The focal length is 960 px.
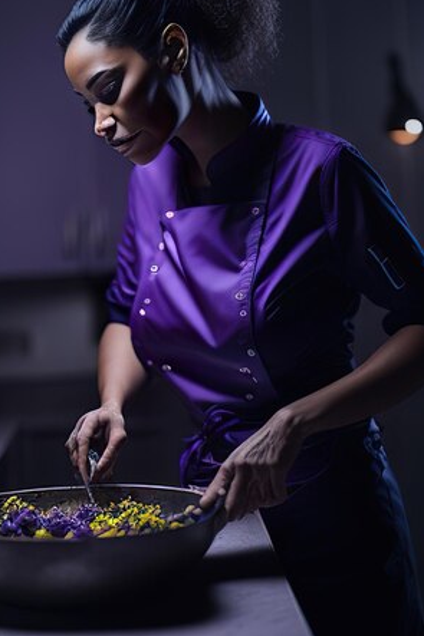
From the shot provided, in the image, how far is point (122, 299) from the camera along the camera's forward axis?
60.8 inches

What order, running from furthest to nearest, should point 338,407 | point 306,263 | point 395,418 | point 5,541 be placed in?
1. point 395,418
2. point 306,263
3. point 338,407
4. point 5,541

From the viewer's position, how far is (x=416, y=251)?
121 cm

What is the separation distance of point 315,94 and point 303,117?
80 millimetres

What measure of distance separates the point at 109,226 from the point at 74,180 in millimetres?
182

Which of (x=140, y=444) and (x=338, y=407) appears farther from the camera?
(x=140, y=444)

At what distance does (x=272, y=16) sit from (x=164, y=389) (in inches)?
71.9

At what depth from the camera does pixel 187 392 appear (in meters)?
1.37

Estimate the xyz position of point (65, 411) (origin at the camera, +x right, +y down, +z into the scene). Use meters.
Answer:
(-0.48, 0.31, 3.18)

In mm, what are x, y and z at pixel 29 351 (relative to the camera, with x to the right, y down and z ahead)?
(-629, 114, 3310)

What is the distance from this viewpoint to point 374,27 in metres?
2.91

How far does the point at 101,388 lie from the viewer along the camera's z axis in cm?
143

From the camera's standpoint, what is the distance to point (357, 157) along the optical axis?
4.18ft

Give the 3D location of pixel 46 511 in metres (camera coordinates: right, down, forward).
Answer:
(-0.19, 0.22, 1.10)

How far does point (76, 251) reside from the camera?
2.92 meters

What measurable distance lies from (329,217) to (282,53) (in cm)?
176

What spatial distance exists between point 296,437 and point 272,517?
1.13ft

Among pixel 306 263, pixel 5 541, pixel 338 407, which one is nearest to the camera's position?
pixel 5 541

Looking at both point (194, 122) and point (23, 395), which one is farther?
point (23, 395)

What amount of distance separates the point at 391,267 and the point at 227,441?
1.10 ft

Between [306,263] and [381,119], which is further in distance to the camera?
[381,119]

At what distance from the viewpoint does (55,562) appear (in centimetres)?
82

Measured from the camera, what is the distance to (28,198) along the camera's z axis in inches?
115
